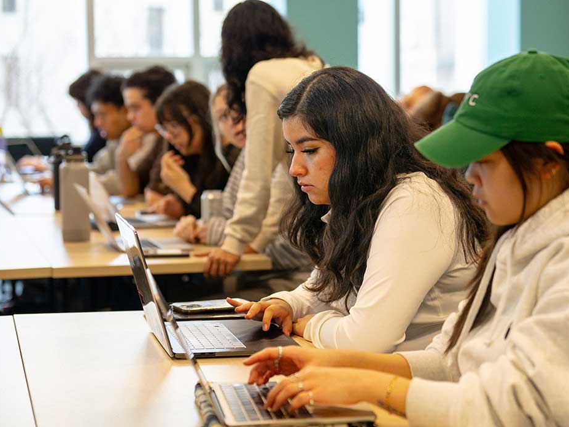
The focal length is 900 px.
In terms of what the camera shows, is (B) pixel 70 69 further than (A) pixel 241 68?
Yes

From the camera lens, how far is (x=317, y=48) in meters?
7.18

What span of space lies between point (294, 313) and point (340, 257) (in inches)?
7.1

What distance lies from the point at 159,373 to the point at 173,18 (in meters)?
6.40

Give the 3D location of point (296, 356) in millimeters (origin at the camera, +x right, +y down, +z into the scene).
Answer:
(18, 217, 1362)

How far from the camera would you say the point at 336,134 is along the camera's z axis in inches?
69.8

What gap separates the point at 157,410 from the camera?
4.39ft

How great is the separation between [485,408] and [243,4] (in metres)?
2.14

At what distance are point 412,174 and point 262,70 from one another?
1.16m

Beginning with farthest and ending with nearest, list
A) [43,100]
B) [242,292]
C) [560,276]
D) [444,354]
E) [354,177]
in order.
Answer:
1. [43,100]
2. [242,292]
3. [354,177]
4. [444,354]
5. [560,276]

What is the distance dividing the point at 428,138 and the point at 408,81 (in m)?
6.82

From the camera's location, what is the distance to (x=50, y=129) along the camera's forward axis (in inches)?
294

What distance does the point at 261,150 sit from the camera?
112 inches

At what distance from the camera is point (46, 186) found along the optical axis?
492 centimetres

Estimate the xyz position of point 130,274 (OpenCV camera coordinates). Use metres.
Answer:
(-0.47, 0.18, 2.74)

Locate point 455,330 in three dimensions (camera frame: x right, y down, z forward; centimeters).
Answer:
(26, 18, 138)

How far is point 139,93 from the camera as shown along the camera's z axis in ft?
15.0

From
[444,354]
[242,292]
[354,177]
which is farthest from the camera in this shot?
[242,292]

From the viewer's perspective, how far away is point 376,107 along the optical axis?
5.88ft

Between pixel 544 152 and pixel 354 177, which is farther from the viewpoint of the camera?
pixel 354 177

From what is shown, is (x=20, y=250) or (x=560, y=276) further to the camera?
(x=20, y=250)

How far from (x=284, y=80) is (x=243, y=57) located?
0.28 metres

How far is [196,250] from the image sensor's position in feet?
9.70
